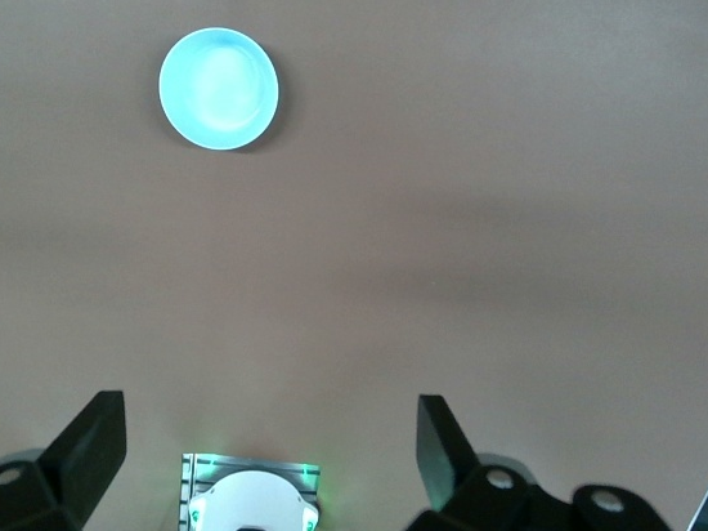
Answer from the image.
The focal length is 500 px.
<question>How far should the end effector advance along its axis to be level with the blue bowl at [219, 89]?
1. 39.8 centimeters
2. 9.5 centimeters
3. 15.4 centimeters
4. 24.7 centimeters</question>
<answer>1. 39.8 centimeters</answer>
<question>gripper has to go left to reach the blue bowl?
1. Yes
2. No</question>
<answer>1. Yes</answer>
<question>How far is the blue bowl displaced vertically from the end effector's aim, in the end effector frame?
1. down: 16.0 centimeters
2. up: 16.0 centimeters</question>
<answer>2. up: 16.0 centimeters</answer>
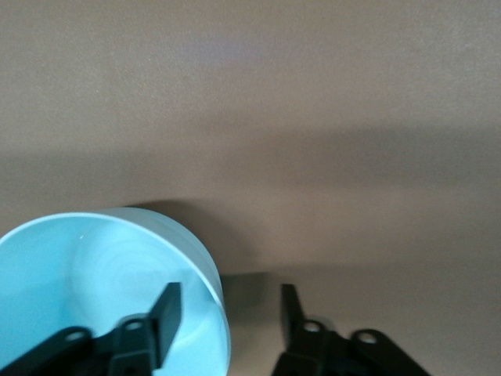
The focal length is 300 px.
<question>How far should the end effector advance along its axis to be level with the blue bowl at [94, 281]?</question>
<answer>1.1 centimeters</answer>
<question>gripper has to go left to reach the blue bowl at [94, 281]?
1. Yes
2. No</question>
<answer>1. Yes</answer>
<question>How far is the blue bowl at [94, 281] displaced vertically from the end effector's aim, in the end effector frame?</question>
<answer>Up: 0.5 centimeters</answer>
